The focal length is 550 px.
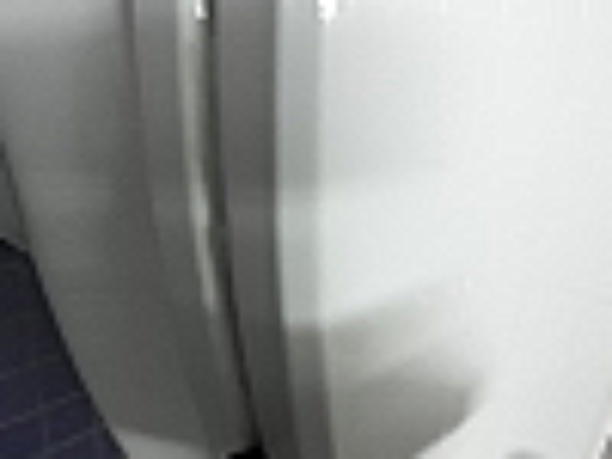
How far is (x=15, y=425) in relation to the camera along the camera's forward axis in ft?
1.769

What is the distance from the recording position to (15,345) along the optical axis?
0.527 metres

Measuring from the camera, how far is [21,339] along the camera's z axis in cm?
53.0

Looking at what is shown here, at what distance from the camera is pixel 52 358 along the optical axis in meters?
0.553

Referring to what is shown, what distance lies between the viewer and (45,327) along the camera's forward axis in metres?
0.542

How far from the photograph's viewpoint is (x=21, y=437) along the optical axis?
0.547 m
